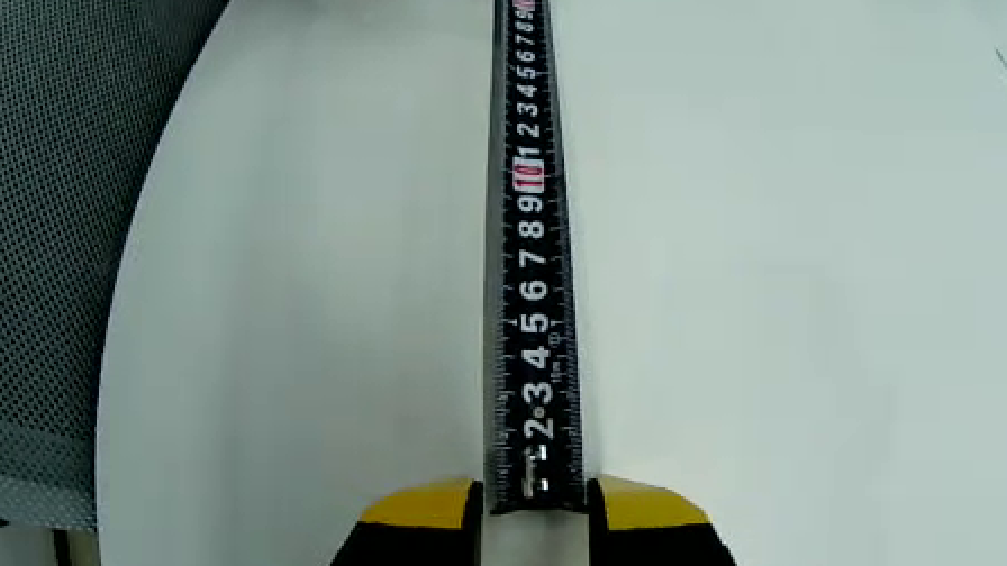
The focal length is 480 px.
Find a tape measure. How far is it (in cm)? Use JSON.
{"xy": [533, 452], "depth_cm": 11.8}
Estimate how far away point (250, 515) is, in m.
0.12
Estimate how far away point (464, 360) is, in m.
0.14
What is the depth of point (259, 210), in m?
0.17
